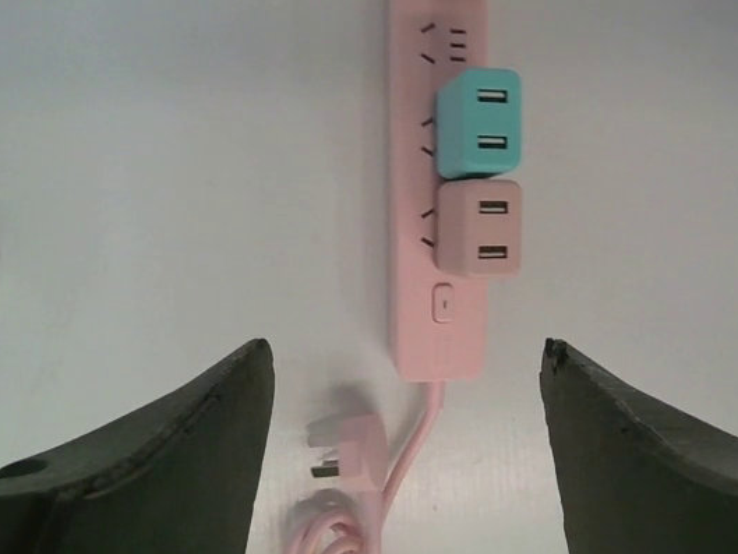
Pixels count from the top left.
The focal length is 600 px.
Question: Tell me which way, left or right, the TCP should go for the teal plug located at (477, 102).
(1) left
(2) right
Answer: (2) right

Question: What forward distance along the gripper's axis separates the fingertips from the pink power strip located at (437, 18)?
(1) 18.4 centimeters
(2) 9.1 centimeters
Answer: (1) 18.4 centimeters

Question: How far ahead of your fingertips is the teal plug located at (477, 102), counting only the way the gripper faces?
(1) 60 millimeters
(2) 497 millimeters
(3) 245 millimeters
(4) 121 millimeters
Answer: (4) 121 millimeters

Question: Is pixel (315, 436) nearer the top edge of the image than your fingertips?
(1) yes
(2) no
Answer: (2) no

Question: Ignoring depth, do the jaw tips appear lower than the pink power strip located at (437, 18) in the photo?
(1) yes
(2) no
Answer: (1) yes

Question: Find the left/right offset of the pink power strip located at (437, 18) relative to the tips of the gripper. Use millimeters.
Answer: 13 millimeters to the right

